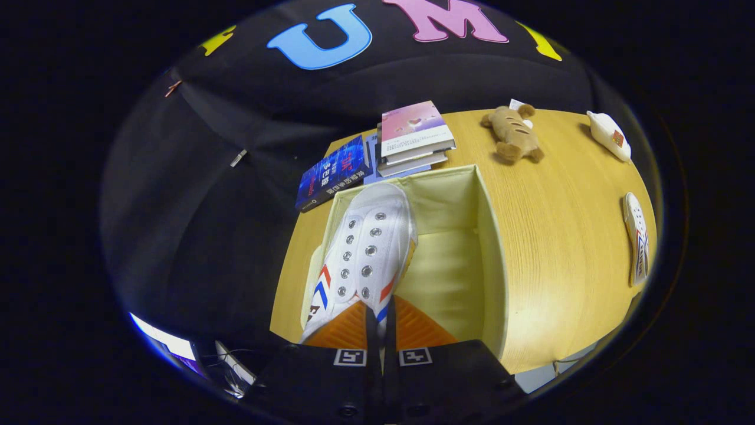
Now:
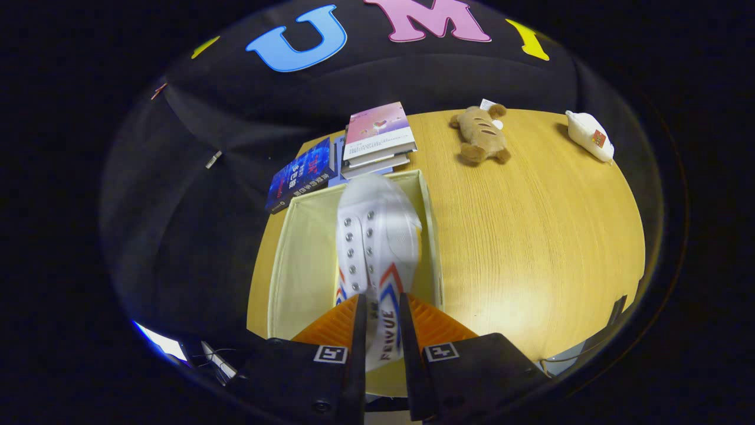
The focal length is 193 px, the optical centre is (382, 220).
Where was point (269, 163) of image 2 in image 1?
[296, 162]
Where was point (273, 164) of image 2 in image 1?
[302, 163]
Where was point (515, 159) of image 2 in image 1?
[548, 158]
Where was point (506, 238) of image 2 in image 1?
[545, 236]
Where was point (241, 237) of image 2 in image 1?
[267, 236]
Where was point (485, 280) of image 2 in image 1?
[526, 278]
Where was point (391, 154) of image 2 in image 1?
[430, 152]
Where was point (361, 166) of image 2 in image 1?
[399, 163]
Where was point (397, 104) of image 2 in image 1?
[429, 102]
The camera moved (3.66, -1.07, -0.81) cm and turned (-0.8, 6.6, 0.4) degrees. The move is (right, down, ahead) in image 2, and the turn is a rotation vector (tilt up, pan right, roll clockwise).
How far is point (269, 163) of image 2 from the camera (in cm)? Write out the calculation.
In image 1: (296, 162)
Lens distortion: too large to triangulate
Depth by eye ~ 79.1 cm
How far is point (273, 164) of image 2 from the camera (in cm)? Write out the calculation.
In image 1: (302, 163)
Lens distortion: too large to triangulate
Depth by eye ~ 80.8 cm
